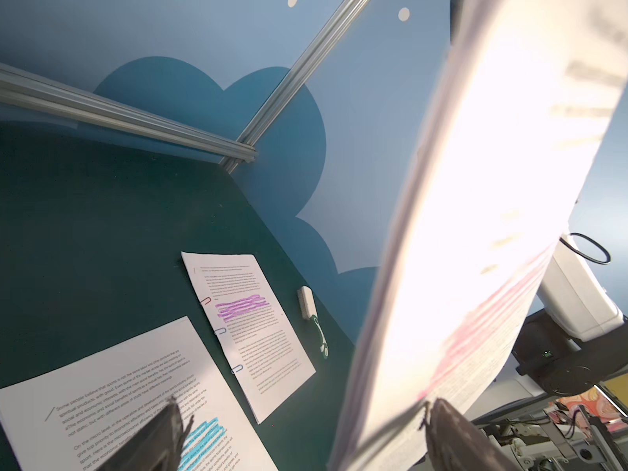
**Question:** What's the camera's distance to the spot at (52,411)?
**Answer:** 226 mm

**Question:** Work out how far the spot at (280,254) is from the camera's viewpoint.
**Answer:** 747 mm

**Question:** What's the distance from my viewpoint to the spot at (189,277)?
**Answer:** 446 mm

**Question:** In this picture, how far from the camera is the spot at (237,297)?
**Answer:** 506 mm

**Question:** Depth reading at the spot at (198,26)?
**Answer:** 480 mm

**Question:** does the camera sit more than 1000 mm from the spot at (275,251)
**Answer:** Nope

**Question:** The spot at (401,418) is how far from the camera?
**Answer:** 85 mm

